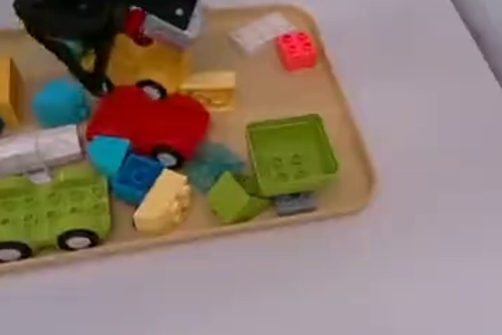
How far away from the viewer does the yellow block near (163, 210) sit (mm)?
about 411 millimetres
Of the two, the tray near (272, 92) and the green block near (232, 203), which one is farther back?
the tray
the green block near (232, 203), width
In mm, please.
about 40 millimetres
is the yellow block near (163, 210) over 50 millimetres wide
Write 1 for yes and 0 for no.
0
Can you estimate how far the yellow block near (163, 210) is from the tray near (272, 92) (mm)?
about 174 millimetres
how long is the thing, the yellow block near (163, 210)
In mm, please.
about 51 millimetres
